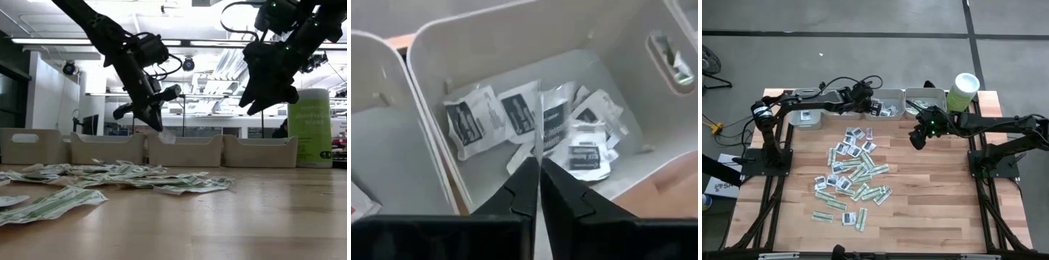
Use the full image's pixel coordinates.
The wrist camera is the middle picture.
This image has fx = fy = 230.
deeper object, the white sachet near 551,123 vs the grey tray near 501,32 ... the white sachet
the point at 607,23 or the point at 377,100 nearer camera ... the point at 377,100
straight-line distance the point at 357,12 to the point at 607,23 ... 226 mm
nearer item, the point at 357,12 vs the point at 447,73 ... the point at 447,73
